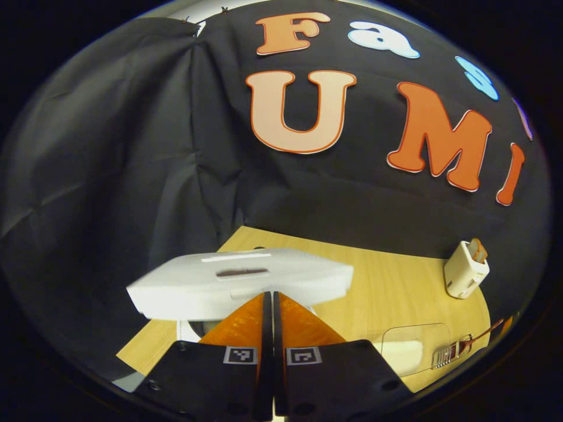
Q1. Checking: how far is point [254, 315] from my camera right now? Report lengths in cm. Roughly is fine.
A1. It's about 11 centimetres away.

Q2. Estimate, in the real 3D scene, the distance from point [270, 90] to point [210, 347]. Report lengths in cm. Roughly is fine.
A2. Approximately 64 centimetres.

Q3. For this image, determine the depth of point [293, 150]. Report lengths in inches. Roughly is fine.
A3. 21 inches, roughly.

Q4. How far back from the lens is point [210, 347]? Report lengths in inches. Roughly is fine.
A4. It's roughly 2 inches from the lens.

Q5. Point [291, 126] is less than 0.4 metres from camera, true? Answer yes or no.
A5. no

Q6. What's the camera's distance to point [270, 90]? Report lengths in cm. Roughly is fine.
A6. It's about 47 centimetres away.

